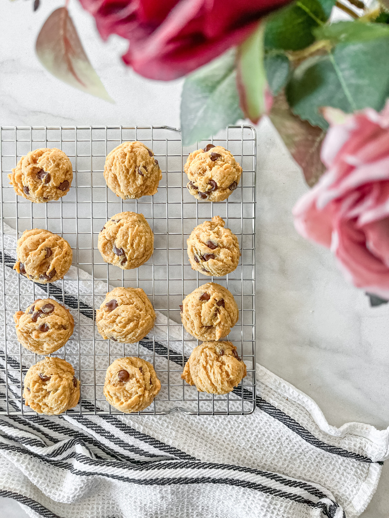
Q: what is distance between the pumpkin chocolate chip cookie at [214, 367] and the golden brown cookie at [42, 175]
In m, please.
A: About 0.228 meters, straight-line.
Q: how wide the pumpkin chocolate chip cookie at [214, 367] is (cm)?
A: I'd say 5.6 centimeters.
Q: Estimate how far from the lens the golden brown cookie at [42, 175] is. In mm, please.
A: Its depth is about 459 millimeters.
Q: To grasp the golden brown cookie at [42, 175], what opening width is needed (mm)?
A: I'd estimate 55 millimeters.
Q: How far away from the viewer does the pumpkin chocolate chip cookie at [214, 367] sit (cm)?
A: The camera is 45.8 centimeters from the pumpkin chocolate chip cookie at [214, 367].
